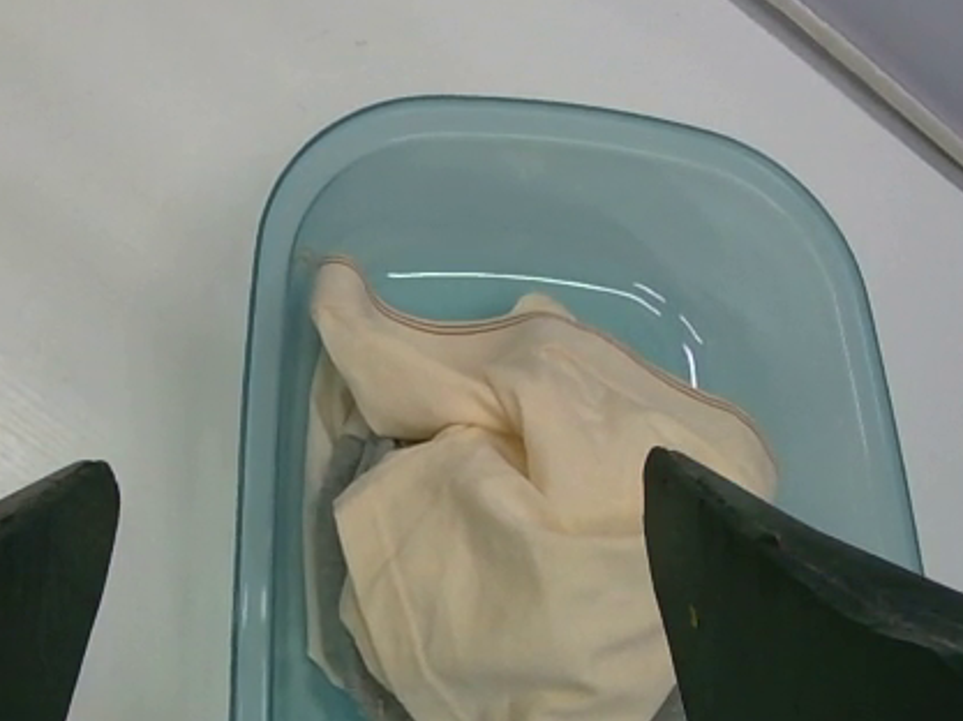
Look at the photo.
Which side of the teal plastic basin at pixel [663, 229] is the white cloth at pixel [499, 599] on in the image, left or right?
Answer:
Left.
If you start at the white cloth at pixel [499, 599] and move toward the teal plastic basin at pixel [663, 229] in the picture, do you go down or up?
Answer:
Up.
